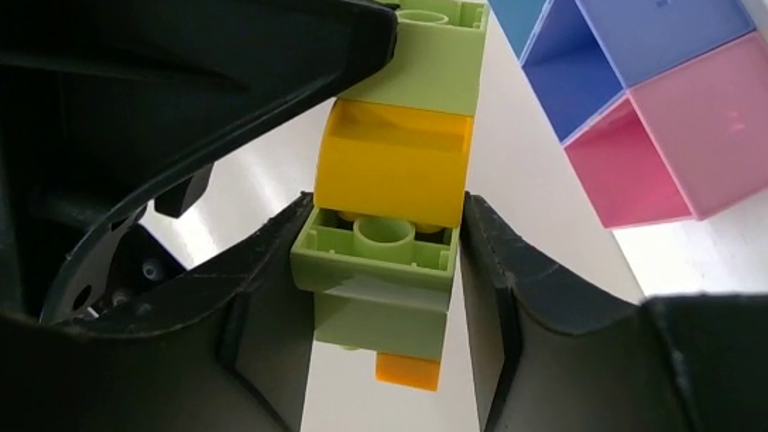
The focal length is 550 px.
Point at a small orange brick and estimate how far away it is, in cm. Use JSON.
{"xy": [410, 369], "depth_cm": 13.3}
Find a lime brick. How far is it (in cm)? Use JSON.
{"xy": [377, 266], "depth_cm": 11.2}
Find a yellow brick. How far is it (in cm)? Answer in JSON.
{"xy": [394, 160], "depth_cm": 11.7}
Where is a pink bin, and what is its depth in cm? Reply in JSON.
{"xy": [723, 116], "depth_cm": 27.5}
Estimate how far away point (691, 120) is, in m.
0.28
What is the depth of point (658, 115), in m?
0.28
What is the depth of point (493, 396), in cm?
10.1
